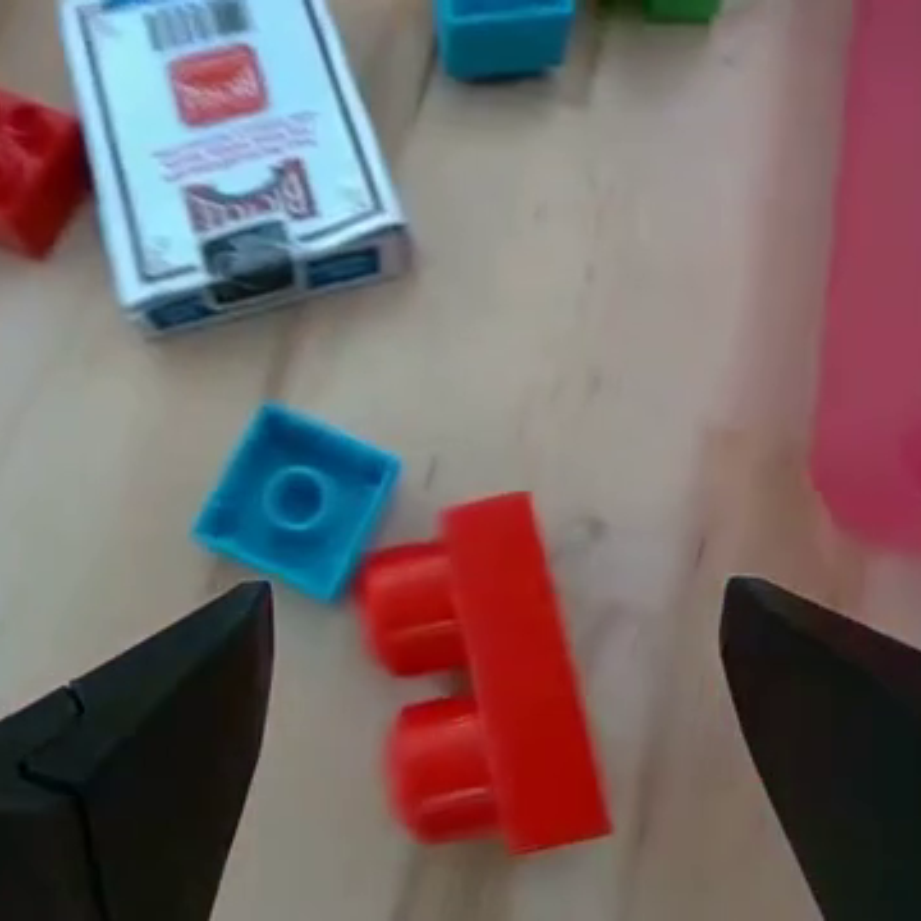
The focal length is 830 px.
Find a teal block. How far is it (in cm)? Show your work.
Pixel: (295, 495)
Edge pixels: (226, 467), (374, 536)
Apparent size = sqrt((374 - 226)**2 + (536 - 467)**2) = 163 px
Actual size ~ 3.4 cm
Distance from the camera = focal length * actual size / apparent size = 830 * 3.4 / 163 = 17.3 cm
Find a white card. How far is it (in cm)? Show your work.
Pixel: (231, 154)
Edge pixels: (91, 171), (366, 113)
Apparent size = sqrt((366 - 91)**2 + (171 - 113)**2) = 281 px
Actual size ~ 6.6 cm
Distance from the camera = focal length * actual size / apparent size = 830 * 6.6 / 281 = 19.5 cm
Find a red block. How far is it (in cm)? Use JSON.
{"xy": [484, 679], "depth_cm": 15.0}
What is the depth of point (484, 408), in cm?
20.1
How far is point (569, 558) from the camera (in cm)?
19.1
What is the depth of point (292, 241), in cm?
18.9
